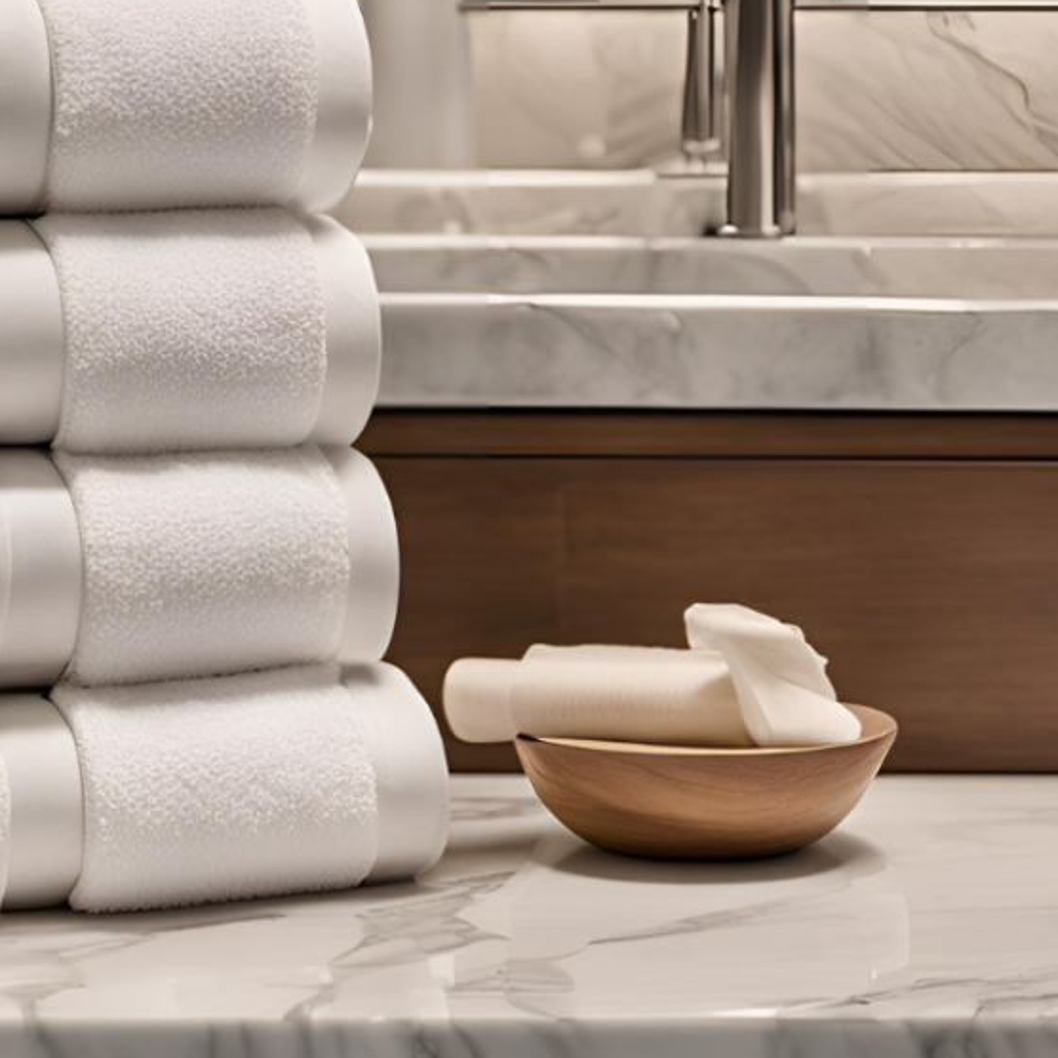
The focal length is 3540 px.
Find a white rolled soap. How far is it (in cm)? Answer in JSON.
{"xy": [659, 689], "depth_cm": 130.1}
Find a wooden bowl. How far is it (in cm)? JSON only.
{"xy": [705, 790], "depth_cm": 128.8}
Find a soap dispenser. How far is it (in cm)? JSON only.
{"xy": [415, 39], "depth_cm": 199.1}
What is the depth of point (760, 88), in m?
1.839
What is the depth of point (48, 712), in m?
1.244
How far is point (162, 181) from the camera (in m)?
1.258
